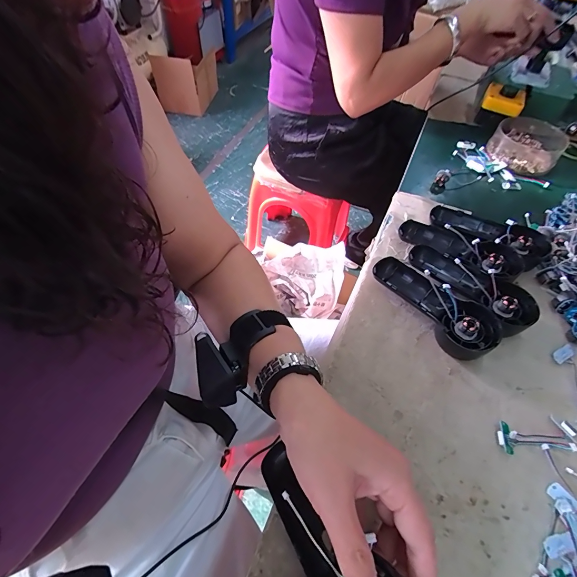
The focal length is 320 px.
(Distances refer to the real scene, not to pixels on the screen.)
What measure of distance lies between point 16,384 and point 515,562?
37.2cm

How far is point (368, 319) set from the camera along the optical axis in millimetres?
383

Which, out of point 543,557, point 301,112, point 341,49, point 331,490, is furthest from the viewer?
point 301,112

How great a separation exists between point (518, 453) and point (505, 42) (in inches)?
28.87

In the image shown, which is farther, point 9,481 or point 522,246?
point 522,246

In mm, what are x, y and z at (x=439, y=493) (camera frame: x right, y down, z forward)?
(133, 181, 287)

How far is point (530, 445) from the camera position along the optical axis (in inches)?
12.23

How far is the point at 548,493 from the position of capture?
0.288 m

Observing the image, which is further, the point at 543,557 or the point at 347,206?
the point at 347,206

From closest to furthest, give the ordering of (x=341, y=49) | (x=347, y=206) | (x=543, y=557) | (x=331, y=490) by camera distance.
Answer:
(x=331, y=490)
(x=543, y=557)
(x=341, y=49)
(x=347, y=206)

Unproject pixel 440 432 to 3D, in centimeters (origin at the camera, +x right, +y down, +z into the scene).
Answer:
(14.8, 14.0, 31.5)

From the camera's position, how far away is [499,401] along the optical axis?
33.7cm

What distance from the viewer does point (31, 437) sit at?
150mm

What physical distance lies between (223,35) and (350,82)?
2261mm

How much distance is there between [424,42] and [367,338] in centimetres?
63.0

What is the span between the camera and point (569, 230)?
45.1 centimetres

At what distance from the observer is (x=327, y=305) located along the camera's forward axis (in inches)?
36.14

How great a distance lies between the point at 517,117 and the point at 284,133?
48.5 centimetres

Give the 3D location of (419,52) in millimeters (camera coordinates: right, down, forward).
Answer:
(263, -473, 652)

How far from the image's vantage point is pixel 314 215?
1.015 meters

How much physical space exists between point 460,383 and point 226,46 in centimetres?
278.2

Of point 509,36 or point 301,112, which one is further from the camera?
point 301,112

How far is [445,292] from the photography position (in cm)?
37.3
